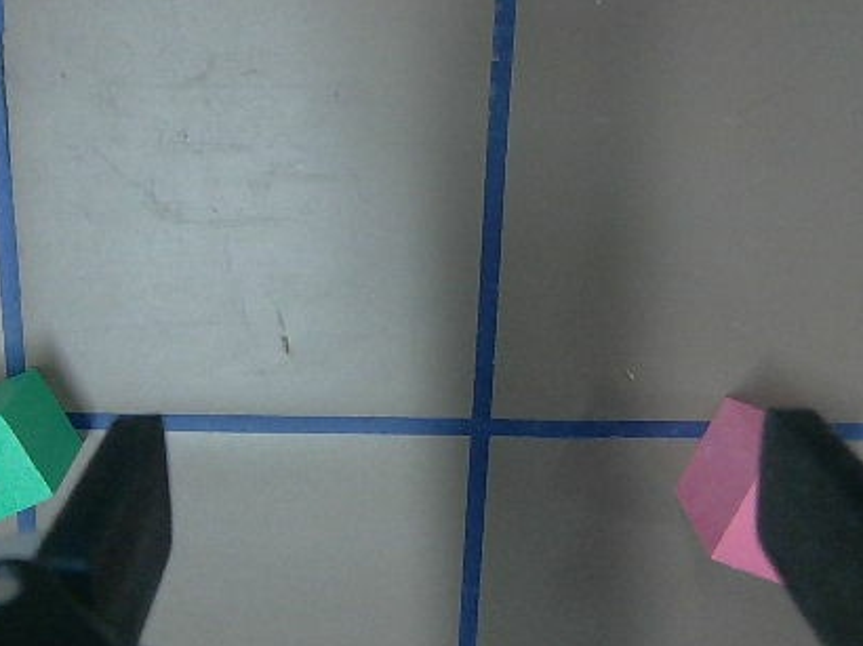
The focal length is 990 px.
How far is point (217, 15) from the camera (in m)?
0.461
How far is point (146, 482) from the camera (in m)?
0.131
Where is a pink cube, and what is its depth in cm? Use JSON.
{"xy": [718, 485], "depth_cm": 49.0}
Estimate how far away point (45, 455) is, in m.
0.473
